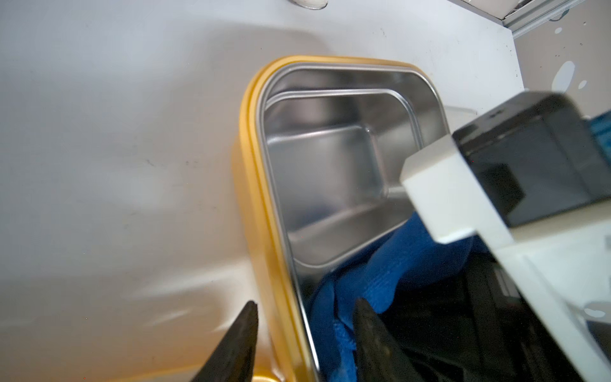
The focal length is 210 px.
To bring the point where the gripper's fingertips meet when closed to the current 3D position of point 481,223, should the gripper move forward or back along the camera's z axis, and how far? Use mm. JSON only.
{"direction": "back", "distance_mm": 30}

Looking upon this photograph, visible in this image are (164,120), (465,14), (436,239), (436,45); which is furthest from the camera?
(465,14)

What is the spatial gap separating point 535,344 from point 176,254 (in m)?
0.166

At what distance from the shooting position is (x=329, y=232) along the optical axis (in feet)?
0.546

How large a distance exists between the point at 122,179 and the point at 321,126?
5.19 inches

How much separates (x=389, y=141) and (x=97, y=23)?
0.202 meters

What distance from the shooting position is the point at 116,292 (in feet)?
0.347

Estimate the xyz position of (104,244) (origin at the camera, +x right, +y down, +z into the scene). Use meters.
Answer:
(-0.098, 0.026, 0.105)

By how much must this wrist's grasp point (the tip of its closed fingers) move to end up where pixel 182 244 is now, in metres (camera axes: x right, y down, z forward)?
(-0.069, -0.020, 0.026)

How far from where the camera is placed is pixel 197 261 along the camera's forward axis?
0.407ft

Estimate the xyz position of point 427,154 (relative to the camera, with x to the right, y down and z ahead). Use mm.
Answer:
(44, -11, 76)

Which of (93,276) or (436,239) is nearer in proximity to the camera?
(436,239)

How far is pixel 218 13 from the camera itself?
14.6cm

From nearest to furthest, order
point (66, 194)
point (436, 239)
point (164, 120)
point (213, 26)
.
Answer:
point (436, 239), point (66, 194), point (164, 120), point (213, 26)

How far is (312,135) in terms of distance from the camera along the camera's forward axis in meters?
0.170

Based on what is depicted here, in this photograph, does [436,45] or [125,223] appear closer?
[125,223]

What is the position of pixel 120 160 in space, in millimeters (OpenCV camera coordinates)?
(-96, -13, 112)

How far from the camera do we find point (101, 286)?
10.3 cm

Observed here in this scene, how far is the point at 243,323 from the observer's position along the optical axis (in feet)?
0.255

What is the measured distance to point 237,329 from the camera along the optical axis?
75 mm

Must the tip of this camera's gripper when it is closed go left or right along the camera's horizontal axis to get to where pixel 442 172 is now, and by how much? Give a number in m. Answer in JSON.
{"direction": "right", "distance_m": 0.044}

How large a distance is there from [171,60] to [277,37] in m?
0.080

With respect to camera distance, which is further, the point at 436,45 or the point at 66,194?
the point at 436,45

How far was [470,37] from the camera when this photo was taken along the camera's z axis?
1.141 ft

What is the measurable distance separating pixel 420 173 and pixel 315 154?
0.105 metres

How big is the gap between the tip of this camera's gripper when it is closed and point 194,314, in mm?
69

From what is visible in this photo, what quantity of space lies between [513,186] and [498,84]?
0.469m
